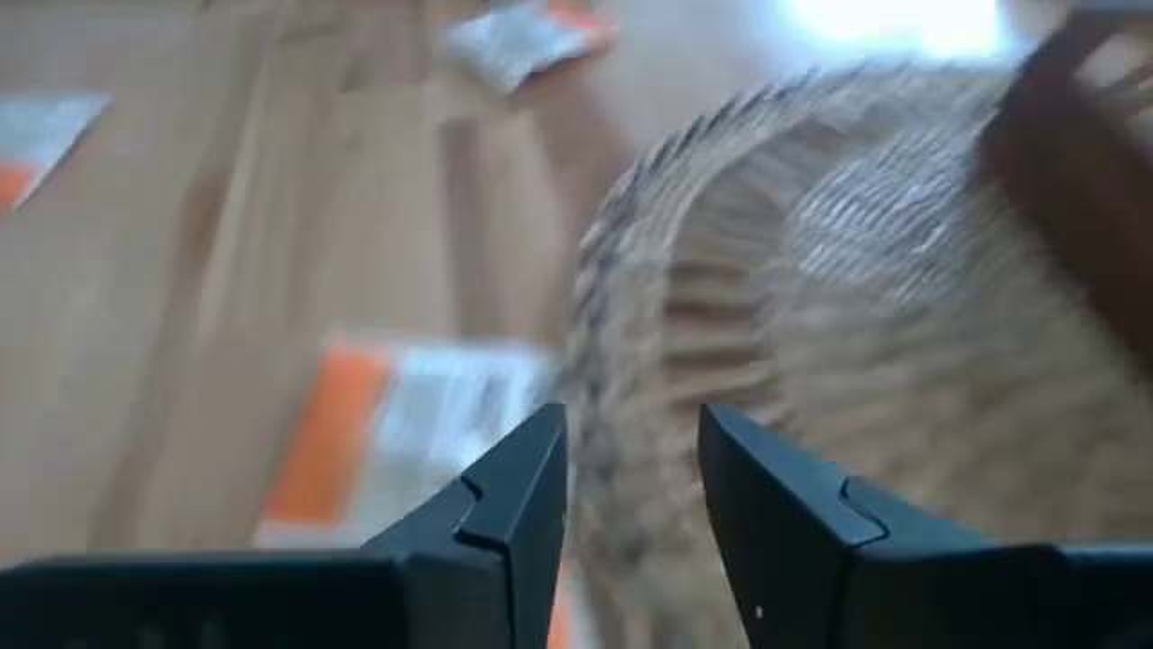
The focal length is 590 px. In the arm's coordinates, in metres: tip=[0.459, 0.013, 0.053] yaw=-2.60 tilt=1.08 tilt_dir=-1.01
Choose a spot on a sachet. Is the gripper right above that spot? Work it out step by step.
Sachet: at (397, 435)
Going straight down, the gripper lands at: (635, 538)
Error right in the image ≈ -0.066 m
Error up in the image ≈ 0.029 m
Image right, in the arm's axes = (cos(yaw), sin(yaw)) = (cos(-2.60), sin(-2.60)) = (-0.857, -0.516)
Image up, in the arm's axes = (-sin(yaw), cos(yaw)) = (0.516, -0.857)
Move = error right * image right + error up * image up = -0.066 * (-0.857, -0.516) + 0.029 * (0.516, -0.857) = (0.072, 0.009) m
New position = tip + move = (0.459, 0.013) + (0.072, 0.009) = (0.531, 0.022) m
Distance to move = sqrt(0.072^2 + 0.009^2) = 0.073 m
Lined up (within 0.02 m)? 0.073 >= 0.02, so no
